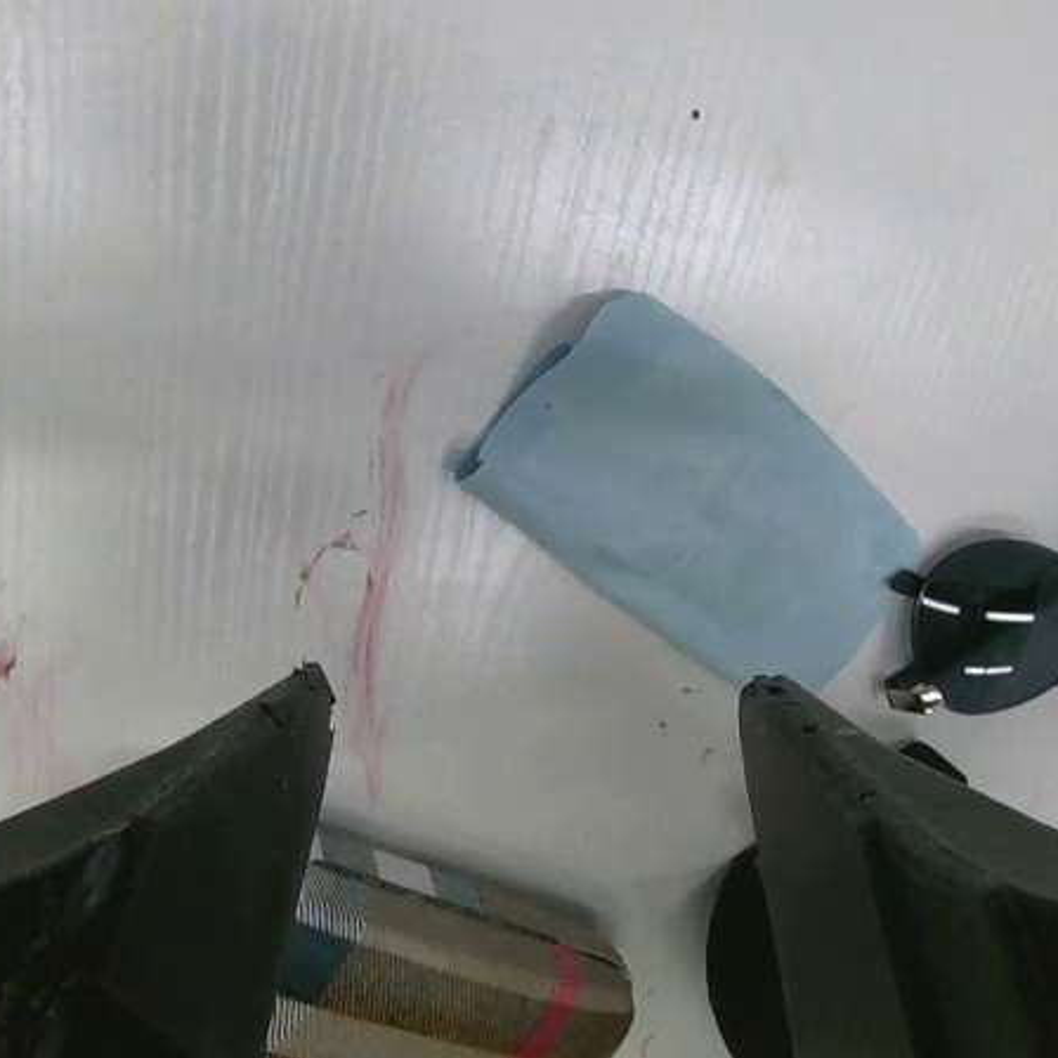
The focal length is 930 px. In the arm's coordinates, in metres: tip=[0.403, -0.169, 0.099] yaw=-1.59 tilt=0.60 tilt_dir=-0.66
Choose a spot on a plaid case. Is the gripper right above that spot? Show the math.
Plaid case: pixel (445, 997)
Going straight down, the gripper lands at: (424, 534)
Offset right in the image: about -0.011 m (measured in the arm's xy plane; from this camera angle, the point appears right of the landing spot)
Offset up in the image: about -0.108 m
Image right, in the arm's axes = (cos(yaw), sin(yaw)) = (cos(-1.59), sin(-1.59)) = (-0.019, -1.000)
Image up, in the arm's axes = (-sin(yaw), cos(yaw)) = (1.000, -0.019)
Move = offset right * image right + offset up * image up = -0.011 * (-0.019, -1.000) + (-0.108) * (1.000, -0.019) = (-0.108, 0.013) m
New position = tip + move = (0.403, -0.169) + (-0.108, 0.013) = (0.295, -0.156) m
Distance to move = sqrt((-0.108)^2 + 0.013^2) = 0.109 m
Lined up (within 0.02 m)? 0.109 >= 0.02, so no
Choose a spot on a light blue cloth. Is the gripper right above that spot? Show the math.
Light blue cloth: pixel (645, 454)
Going straight down, the gripper lands at: (424, 534)
Offset right in the image: about 0.056 m
Offset up in the image: about 0.014 m
Image right, in the arm's axes = (cos(yaw), sin(yaw)) = (cos(-1.59), sin(-1.59)) = (-0.019, -1.000)
Image up, in the arm's axes = (-sin(yaw), cos(yaw)) = (1.000, -0.019)
Move = offset right * image right + offset up * image up = 0.056 * (-0.019, -1.000) + 0.014 * (1.000, -0.019) = (0.013, -0.056) m
New position = tip + move = (0.403, -0.169) + (0.013, -0.056) = (0.416, -0.225) m
Distance to move = sqrt(0.013^2 + (-0.056)^2) = 0.057 m
Lined up (within 0.02 m)? 0.057 >= 0.02, so no
